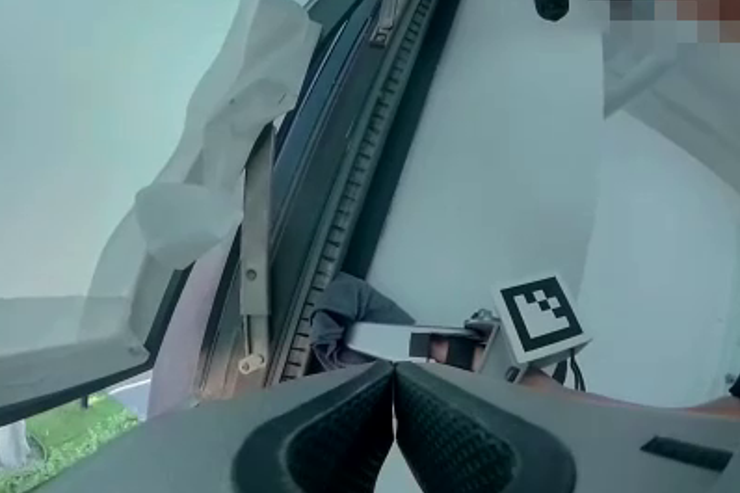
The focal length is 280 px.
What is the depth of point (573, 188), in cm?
32.1
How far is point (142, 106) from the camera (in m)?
0.166
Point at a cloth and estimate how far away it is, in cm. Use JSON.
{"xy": [350, 300], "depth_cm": 24.7}
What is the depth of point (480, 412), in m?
0.069
